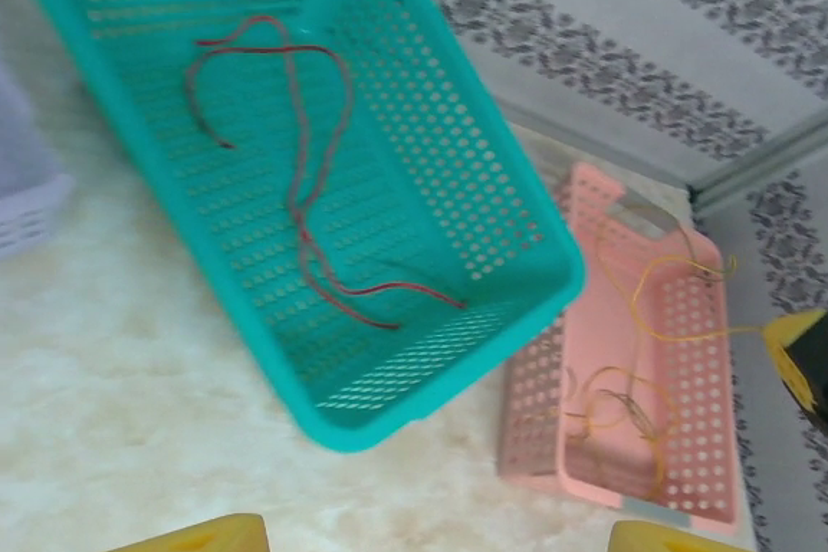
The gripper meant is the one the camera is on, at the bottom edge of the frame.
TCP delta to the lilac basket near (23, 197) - Left by 19.9 cm / up by 1.6 cm / forward by 19.9 cm.
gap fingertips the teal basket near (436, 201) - 41.9 cm.
